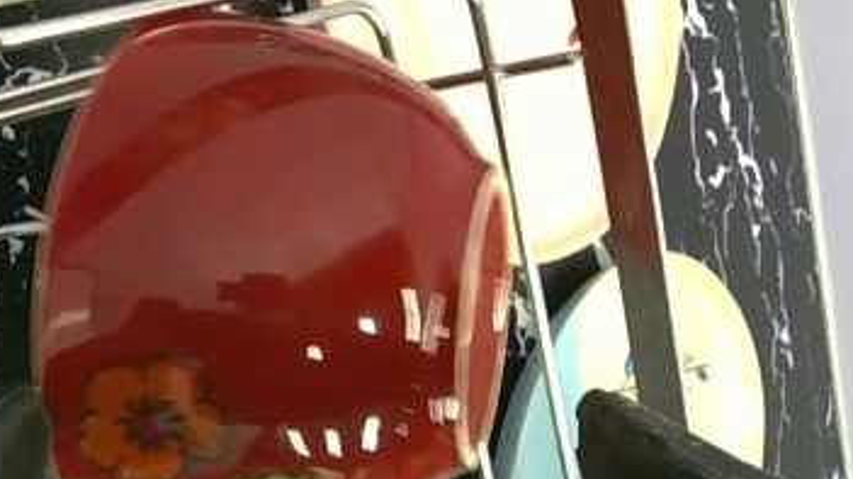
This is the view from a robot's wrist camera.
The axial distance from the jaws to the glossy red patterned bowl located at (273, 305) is 0.5 cm.
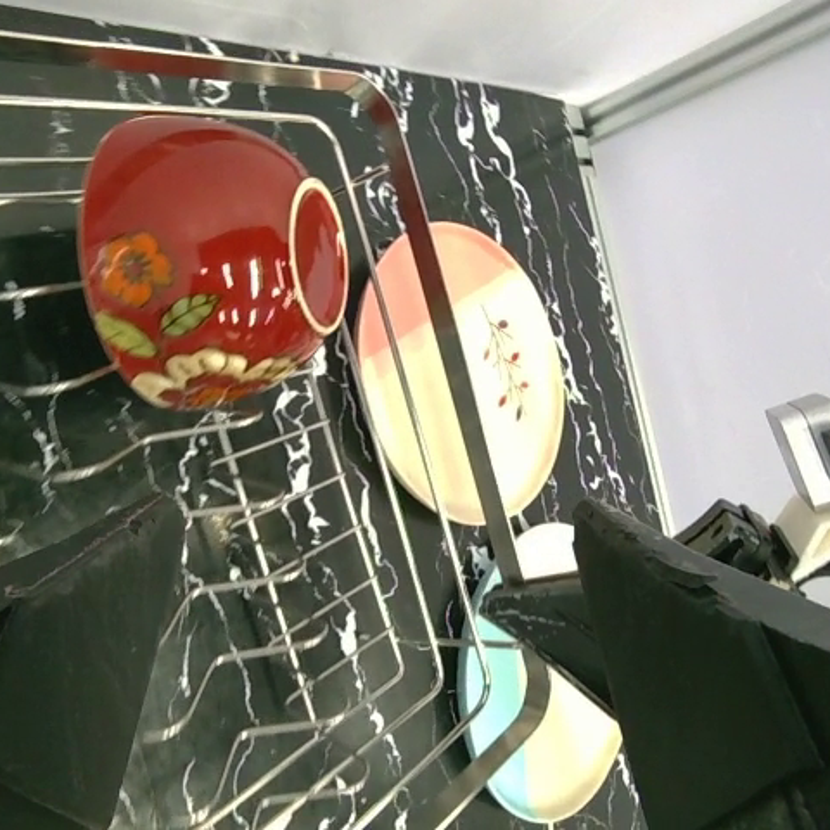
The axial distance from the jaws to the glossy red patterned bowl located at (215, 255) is 9.7 cm.
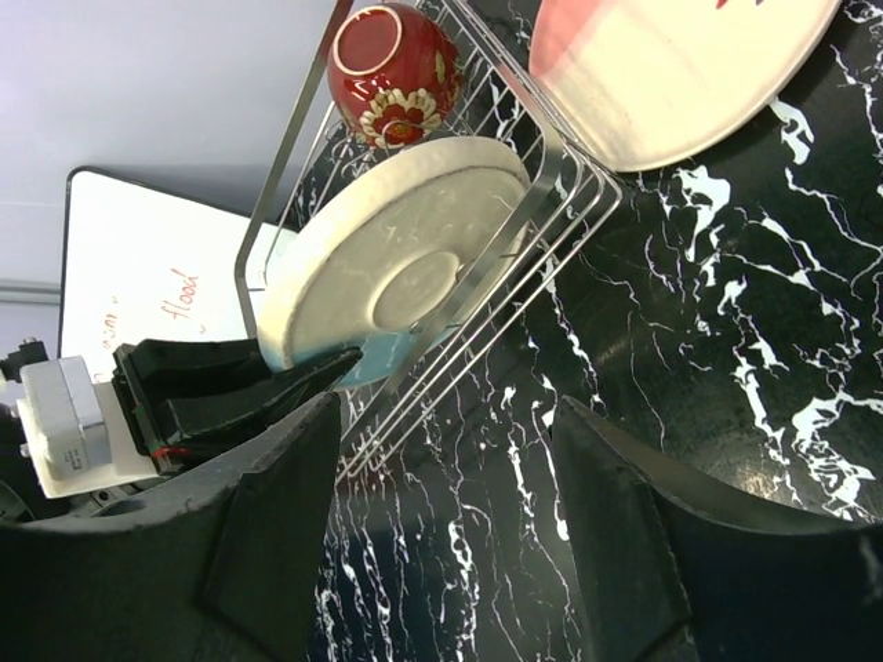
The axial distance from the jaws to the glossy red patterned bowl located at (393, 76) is 33.1 cm.
